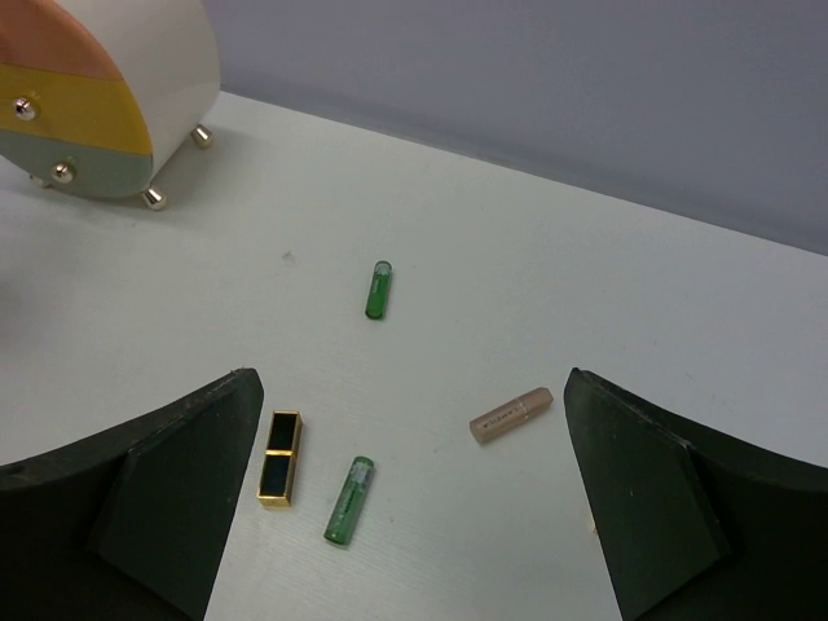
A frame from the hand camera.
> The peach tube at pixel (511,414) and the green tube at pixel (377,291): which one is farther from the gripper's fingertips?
The green tube
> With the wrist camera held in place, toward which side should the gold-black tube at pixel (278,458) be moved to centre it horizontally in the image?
Right
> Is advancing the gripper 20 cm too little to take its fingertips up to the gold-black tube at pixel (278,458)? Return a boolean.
False
